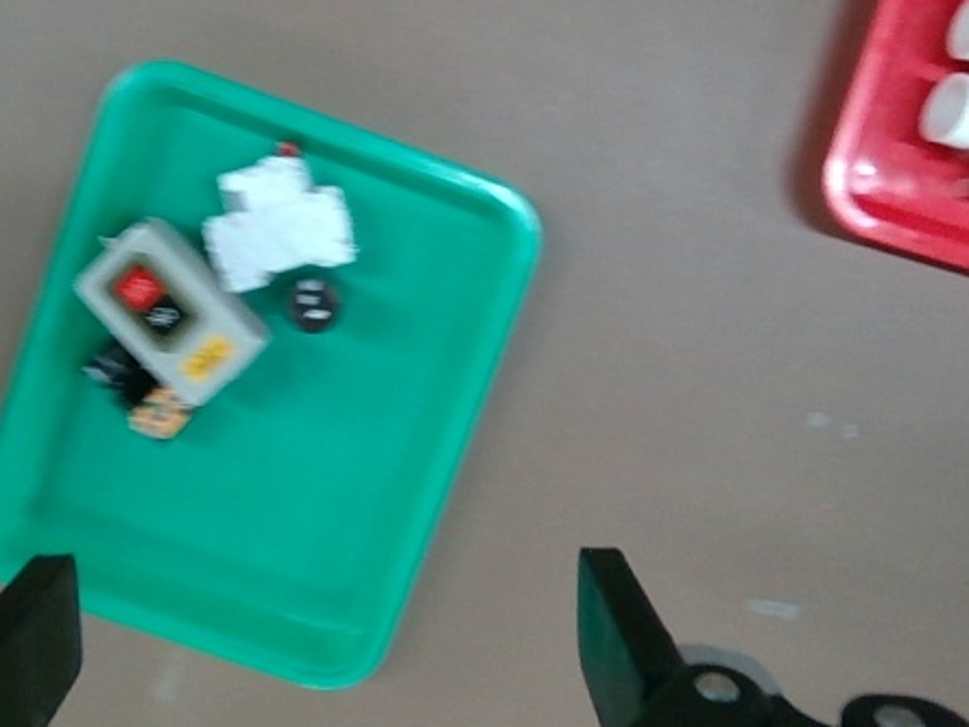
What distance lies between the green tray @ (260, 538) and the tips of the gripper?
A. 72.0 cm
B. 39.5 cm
B
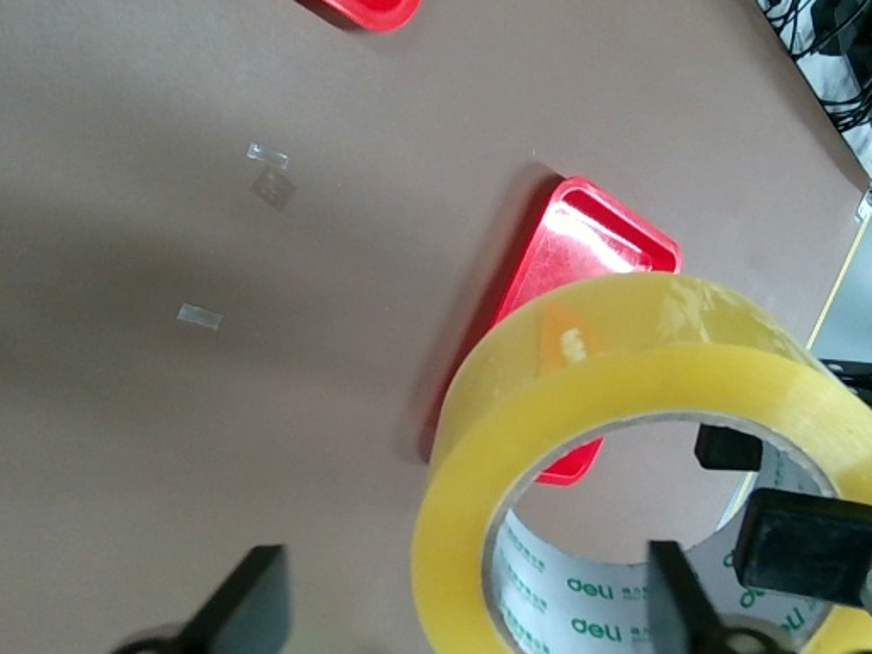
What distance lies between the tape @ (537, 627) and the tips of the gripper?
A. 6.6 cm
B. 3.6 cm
A
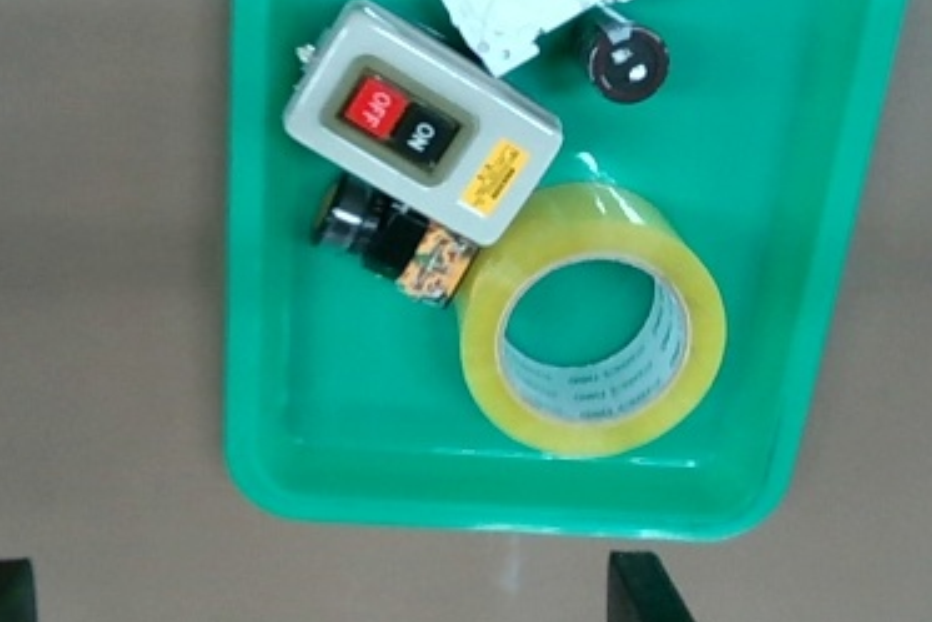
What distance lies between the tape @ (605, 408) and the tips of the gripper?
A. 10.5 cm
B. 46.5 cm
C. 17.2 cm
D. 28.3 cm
D
